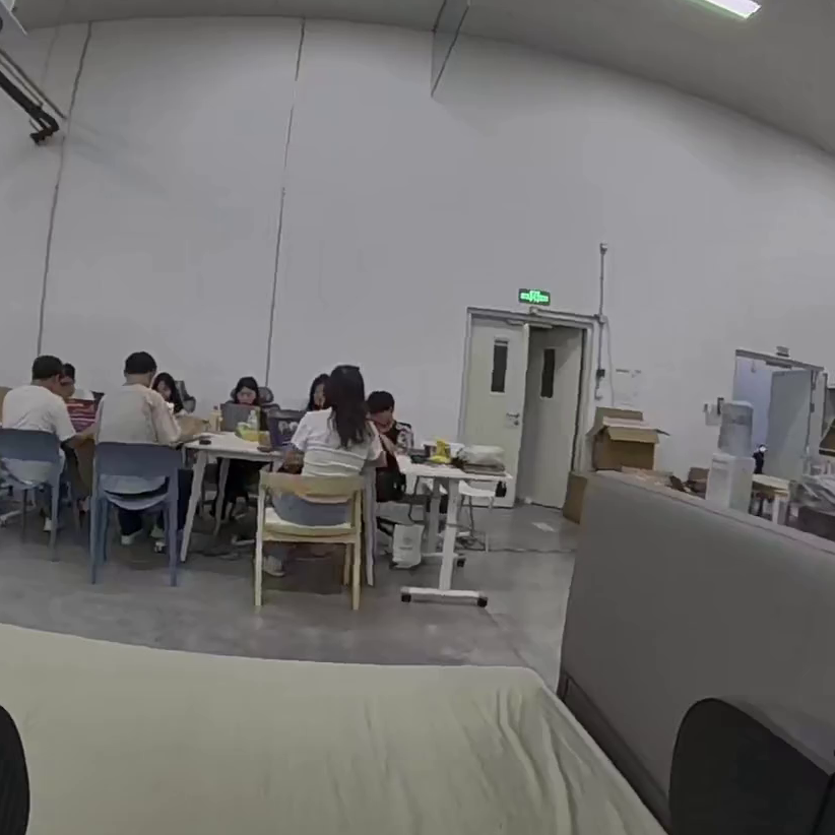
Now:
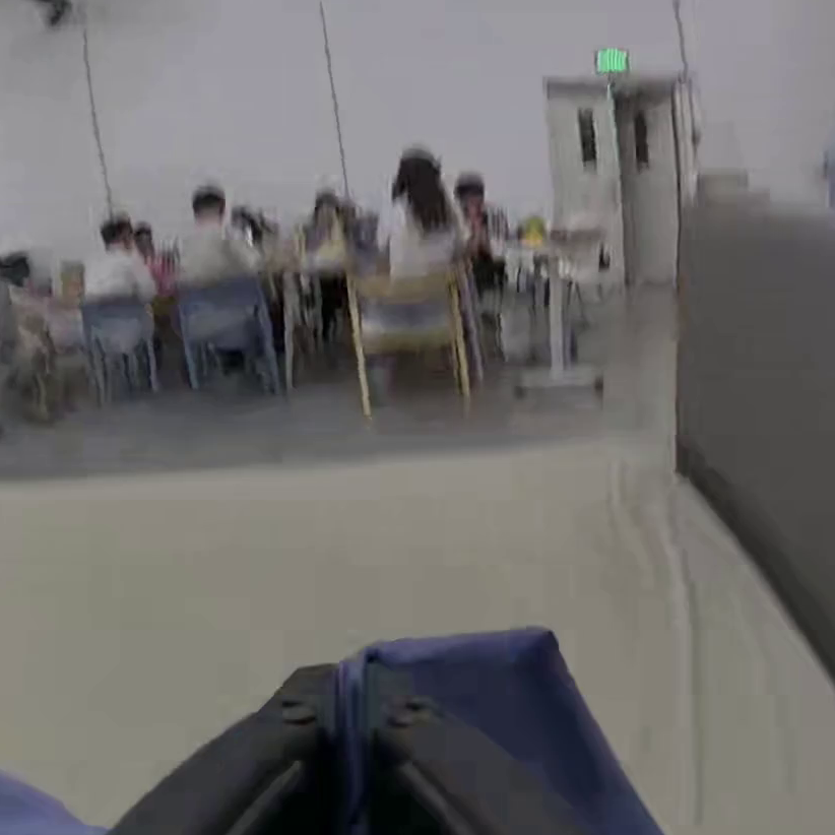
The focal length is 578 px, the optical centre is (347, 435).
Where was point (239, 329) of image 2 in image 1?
[147, 495]
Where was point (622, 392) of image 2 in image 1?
[503, 613]
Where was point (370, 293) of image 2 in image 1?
[279, 487]
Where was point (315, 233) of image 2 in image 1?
[232, 414]
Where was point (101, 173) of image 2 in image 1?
[40, 298]
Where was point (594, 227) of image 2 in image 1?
[497, 458]
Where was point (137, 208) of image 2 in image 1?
[65, 345]
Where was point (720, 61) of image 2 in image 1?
[635, 305]
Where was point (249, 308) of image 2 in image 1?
[161, 478]
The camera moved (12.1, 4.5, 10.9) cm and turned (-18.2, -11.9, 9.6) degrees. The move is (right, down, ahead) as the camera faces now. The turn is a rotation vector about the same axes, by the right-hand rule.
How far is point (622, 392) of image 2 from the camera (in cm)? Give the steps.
Same point in image 1: (503, 613)
Lens distortion: too large to triangulate
Estimated depth ≈ 287.2 cm
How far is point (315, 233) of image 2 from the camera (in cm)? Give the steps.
Same point in image 1: (232, 414)
Lens distortion: too large to triangulate
Estimated depth ≈ 416.3 cm
